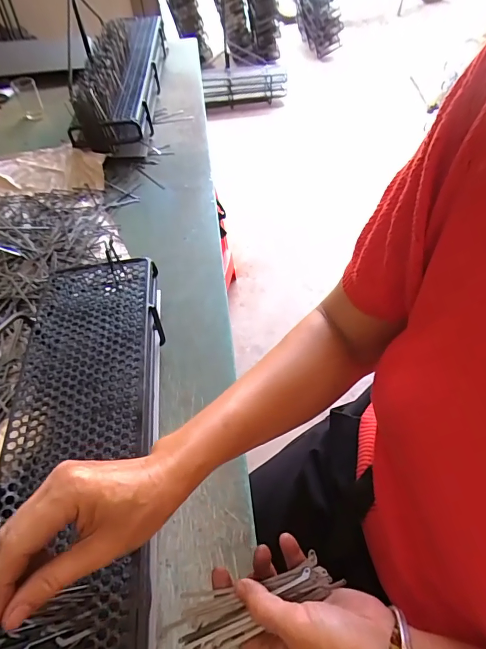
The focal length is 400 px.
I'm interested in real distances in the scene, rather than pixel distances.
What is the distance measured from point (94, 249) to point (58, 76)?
0.76 m

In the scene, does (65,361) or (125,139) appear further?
(125,139)

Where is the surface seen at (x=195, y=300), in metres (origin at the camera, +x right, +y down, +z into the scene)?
(-0.074, -0.036, 0.619)

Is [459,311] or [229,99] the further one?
[229,99]

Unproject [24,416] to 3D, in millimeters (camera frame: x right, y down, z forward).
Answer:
(-291, 122, 536)

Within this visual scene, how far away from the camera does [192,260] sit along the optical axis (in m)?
0.69

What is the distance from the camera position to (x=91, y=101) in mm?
814

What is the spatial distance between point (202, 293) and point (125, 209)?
288 mm

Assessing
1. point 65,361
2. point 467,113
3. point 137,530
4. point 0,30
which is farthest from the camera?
point 0,30

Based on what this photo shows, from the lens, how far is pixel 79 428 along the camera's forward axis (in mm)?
533

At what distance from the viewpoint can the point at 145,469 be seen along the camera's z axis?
287 millimetres

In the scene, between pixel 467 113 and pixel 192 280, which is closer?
pixel 467 113

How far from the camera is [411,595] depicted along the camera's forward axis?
335 millimetres

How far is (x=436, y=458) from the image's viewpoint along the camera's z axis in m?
0.28

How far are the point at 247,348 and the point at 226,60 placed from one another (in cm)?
208.3

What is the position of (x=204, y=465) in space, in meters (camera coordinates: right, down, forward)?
(-0.029, 0.106, 0.303)

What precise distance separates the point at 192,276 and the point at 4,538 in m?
0.47

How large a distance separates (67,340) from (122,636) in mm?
388

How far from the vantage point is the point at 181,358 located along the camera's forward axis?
0.56 m

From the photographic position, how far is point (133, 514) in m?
0.26

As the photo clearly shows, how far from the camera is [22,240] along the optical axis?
705 millimetres

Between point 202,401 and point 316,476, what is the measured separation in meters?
0.17

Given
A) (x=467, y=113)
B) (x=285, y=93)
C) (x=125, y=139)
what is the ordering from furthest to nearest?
(x=285, y=93) → (x=125, y=139) → (x=467, y=113)
